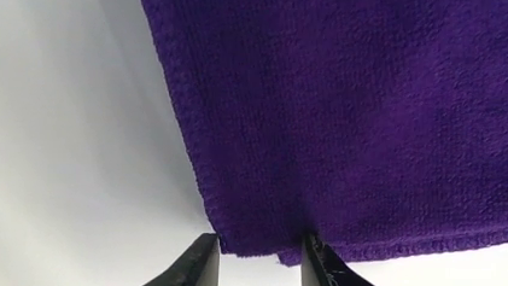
Question: How far must the fingertips go to be at the purple towel located at (406,74)? In cm, please.
Answer: 6.9

